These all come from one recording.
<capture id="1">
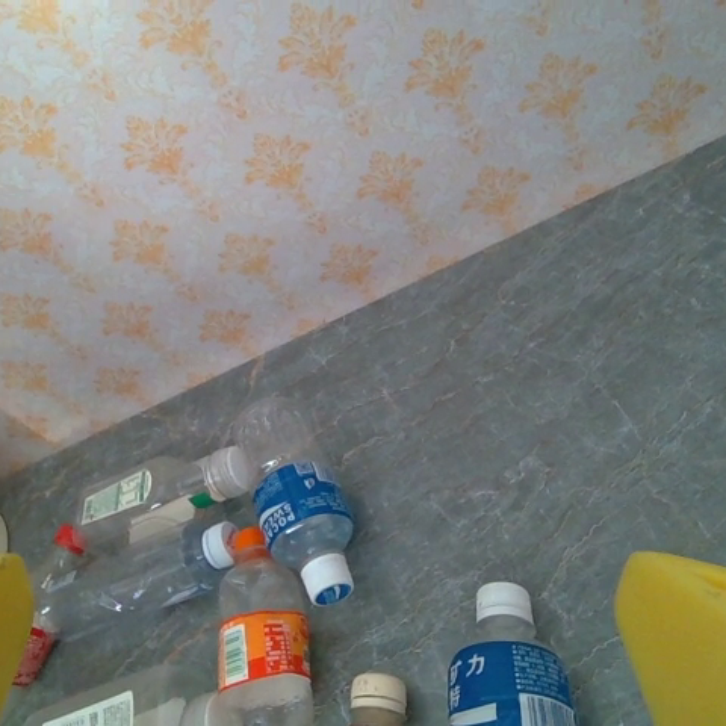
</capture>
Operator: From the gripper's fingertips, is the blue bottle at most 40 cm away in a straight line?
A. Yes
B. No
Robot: A
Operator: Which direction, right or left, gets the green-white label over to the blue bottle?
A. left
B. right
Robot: B
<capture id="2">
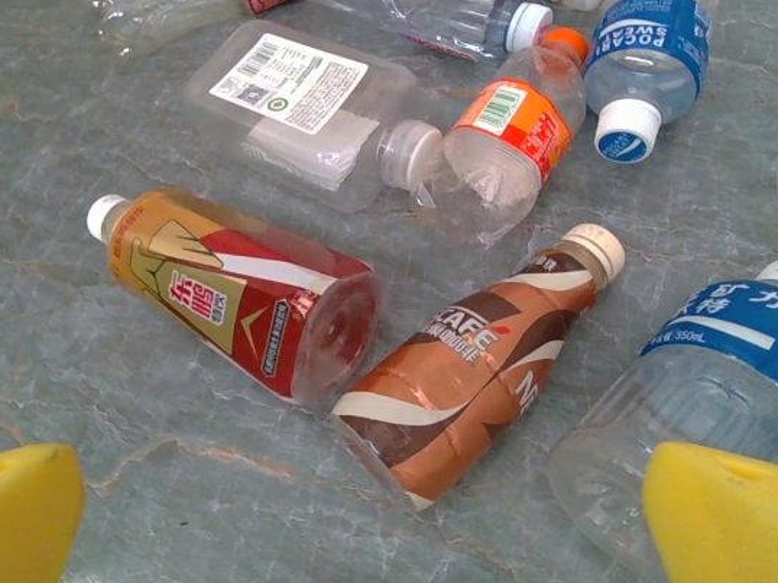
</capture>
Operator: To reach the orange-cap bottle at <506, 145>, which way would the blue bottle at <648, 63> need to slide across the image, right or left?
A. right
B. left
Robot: B
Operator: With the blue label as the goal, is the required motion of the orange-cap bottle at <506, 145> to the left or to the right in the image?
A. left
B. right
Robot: B
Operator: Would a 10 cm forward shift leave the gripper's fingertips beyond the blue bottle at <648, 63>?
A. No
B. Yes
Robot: A
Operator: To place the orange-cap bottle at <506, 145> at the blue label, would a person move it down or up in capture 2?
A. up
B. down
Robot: A
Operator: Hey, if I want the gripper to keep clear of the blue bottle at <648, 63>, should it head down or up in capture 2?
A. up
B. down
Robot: B
